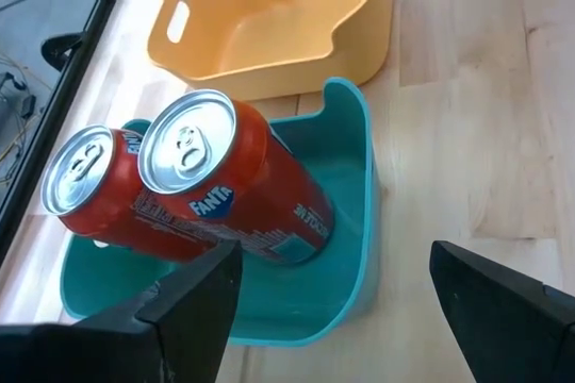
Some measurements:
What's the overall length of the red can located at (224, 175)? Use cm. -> 12.6 centimeters
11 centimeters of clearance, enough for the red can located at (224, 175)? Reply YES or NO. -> YES
